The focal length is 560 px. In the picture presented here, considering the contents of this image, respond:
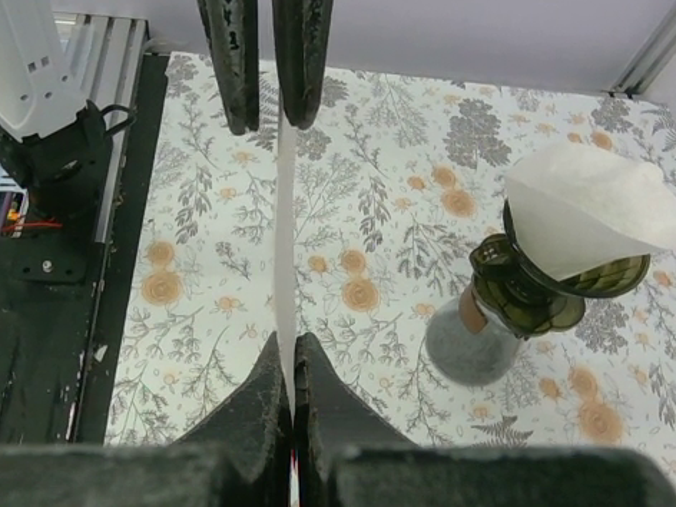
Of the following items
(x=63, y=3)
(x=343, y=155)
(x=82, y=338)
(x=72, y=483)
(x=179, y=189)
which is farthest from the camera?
(x=63, y=3)

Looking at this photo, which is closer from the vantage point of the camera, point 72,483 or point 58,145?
point 72,483

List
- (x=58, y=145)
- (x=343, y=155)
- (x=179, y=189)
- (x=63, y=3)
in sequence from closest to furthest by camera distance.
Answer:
(x=58, y=145) → (x=179, y=189) → (x=343, y=155) → (x=63, y=3)

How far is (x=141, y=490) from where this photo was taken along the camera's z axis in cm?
3.1

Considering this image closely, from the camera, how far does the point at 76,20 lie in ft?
2.404

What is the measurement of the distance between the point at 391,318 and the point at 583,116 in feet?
1.463

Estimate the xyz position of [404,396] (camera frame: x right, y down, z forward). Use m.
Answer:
(0.063, 0.136, 0.535)

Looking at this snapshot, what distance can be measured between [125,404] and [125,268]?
0.144 metres

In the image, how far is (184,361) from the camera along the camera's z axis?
51.2 centimetres

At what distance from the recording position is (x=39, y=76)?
0.402 meters

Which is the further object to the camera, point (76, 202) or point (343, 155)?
point (343, 155)

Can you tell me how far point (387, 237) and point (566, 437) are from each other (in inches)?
10.63

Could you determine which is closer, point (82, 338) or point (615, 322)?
point (82, 338)

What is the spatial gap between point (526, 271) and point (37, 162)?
0.395 m

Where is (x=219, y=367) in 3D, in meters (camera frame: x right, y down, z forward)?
(-0.111, 0.107, 0.516)

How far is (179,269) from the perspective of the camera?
1.846 ft

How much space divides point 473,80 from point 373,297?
0.465 m

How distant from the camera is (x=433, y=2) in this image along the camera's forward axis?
2.529 ft

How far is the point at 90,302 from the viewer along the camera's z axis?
1.722 ft

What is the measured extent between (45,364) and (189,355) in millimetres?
128

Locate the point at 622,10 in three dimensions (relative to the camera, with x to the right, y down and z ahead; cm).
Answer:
(38.7, -33.0, 80.3)

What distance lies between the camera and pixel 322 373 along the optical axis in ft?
0.368

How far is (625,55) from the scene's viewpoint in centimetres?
86.7
